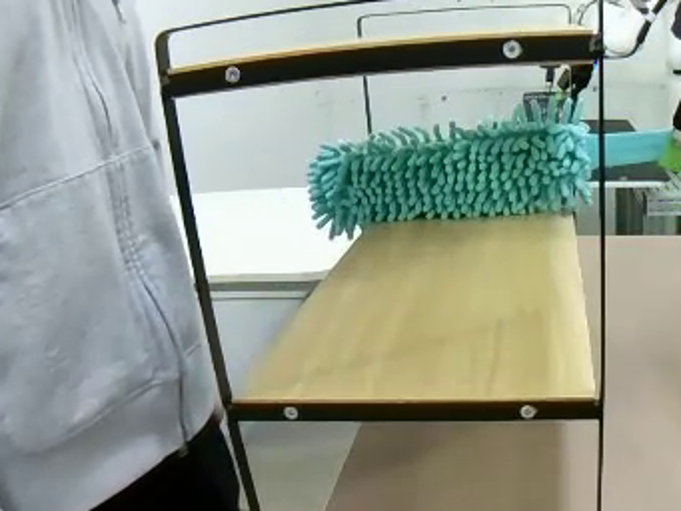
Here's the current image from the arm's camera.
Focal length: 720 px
### The surface at 314,324 or the surface at 284,170, farther from camera?
The surface at 284,170

### Tell me the distance from the viewpoint to the surface at 330,204. Use centimeters.
75.9 centimetres

### The surface at 470,76 is how far from the camera (centimeters)?
352.3 centimetres

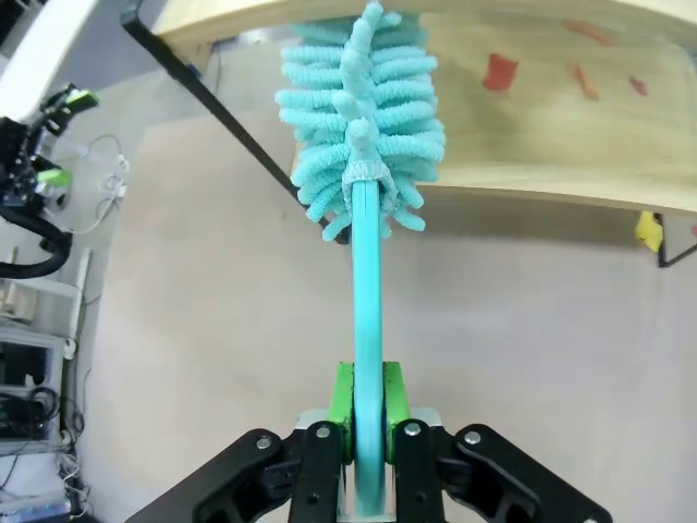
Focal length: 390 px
### The surface at 156,168 or the surface at 28,417, farther from camera?
The surface at 28,417

### Tell me the distance from the viewpoint to the surface at 523,153. Use centimeters.
27.5 centimetres

### The surface at 280,256 is how far from the camera (centimeters)?
48.8 centimetres

